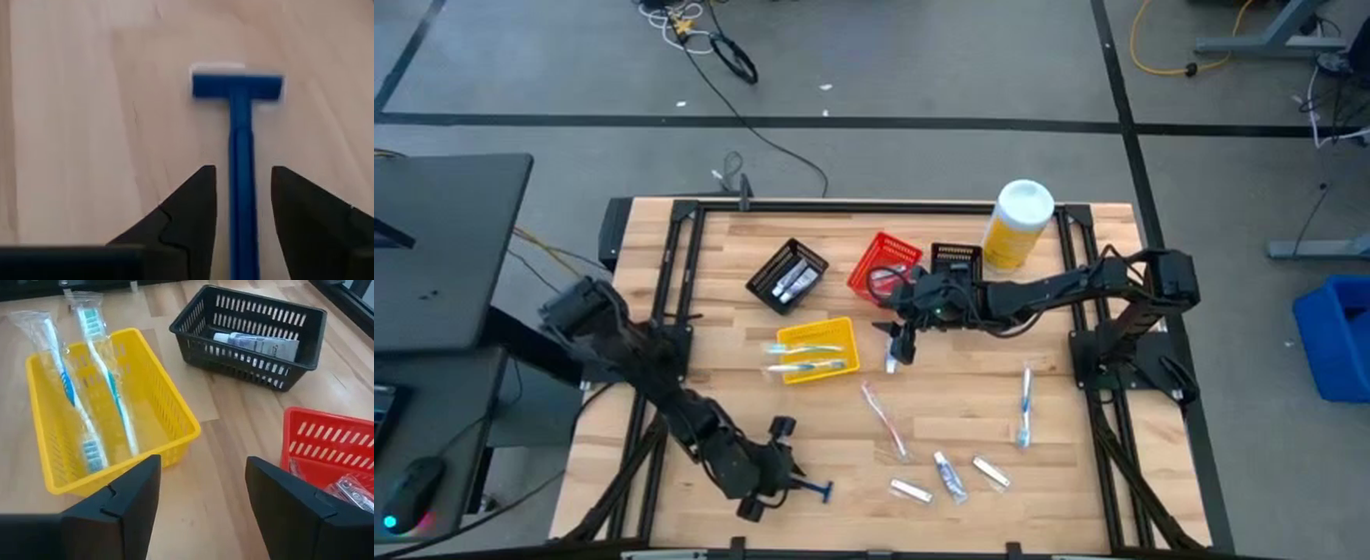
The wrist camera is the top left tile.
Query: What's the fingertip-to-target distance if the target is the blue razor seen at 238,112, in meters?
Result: 0.038 metres.
